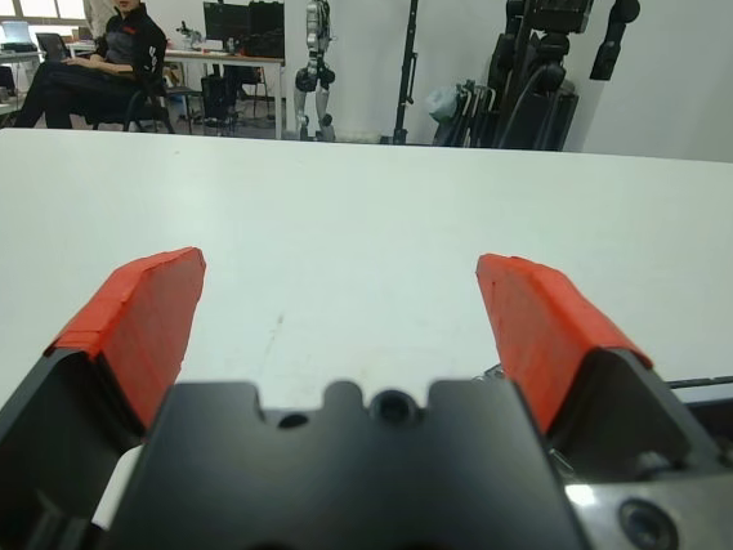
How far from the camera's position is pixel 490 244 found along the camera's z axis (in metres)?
0.344

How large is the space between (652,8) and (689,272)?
9.000 ft

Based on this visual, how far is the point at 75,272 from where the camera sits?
246 mm

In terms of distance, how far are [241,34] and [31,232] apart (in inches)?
151.18

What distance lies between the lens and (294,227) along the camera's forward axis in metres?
0.339

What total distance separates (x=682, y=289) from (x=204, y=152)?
0.537 m

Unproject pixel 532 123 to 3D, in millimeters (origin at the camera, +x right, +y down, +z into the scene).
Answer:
(741, -677, 1825)

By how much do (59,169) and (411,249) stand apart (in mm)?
409

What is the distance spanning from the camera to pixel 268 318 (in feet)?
0.741

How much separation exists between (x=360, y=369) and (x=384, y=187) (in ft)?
0.981

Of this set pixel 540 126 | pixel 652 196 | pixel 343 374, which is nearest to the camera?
pixel 343 374

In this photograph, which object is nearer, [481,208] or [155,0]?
[481,208]

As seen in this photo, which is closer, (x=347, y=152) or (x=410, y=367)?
(x=410, y=367)

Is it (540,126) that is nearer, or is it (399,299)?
(399,299)

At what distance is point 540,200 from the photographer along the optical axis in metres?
0.458

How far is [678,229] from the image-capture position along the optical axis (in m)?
0.409

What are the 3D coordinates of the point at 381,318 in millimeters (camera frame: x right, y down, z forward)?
(9, 27, 238)

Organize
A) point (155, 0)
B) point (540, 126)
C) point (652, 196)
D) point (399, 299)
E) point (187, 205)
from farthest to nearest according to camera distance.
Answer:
point (155, 0) > point (540, 126) > point (652, 196) > point (187, 205) > point (399, 299)

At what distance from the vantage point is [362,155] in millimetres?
582

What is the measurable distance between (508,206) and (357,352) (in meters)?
0.294

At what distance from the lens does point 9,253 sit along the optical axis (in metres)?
0.258

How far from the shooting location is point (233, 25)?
3.400 m

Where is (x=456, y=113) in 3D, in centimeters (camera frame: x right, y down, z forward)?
(55.8, -100.0, 251.7)
